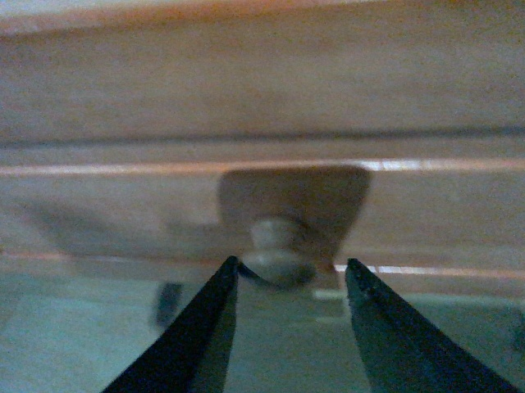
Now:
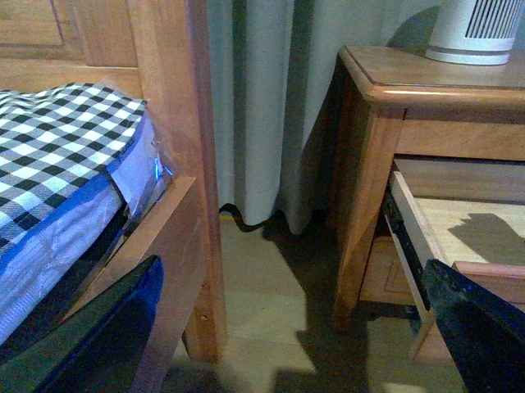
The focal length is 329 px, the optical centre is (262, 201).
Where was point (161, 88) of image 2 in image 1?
out of view
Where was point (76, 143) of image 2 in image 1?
out of view
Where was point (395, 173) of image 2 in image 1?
out of view
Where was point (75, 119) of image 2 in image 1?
out of view
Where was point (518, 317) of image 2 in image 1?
on the gripper
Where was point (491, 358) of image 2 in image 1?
on the gripper
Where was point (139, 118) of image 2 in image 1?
out of view
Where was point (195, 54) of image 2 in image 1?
out of view
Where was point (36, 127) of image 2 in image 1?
out of view
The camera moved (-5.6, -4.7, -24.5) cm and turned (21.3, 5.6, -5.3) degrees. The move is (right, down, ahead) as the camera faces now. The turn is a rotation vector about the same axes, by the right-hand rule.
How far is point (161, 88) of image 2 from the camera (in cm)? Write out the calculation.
Same point in image 1: out of view, so can't triangulate
Depth by eye ≈ 32.7 cm
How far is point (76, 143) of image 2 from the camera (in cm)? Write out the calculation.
Same point in image 1: out of view, so can't triangulate
Depth by eye ≈ 25.5 cm
